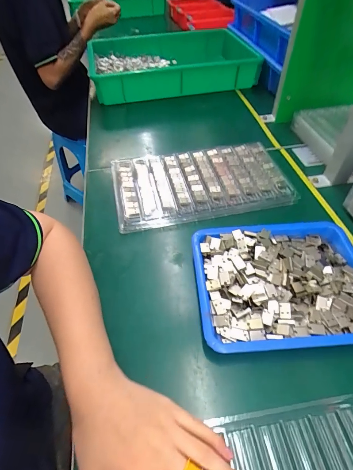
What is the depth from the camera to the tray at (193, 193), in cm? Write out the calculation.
Opposite edges: (114, 198), (281, 170)
Physical size across the line of sight ≈ 29.5 cm
Apparent size = √((281 - 114)² + (198 - 170)²) = 169 px
Focal length ≈ 280 px
Distance = focal length × physical size / apparent size = 280 × 29.5 / 169 = 48.9 cm
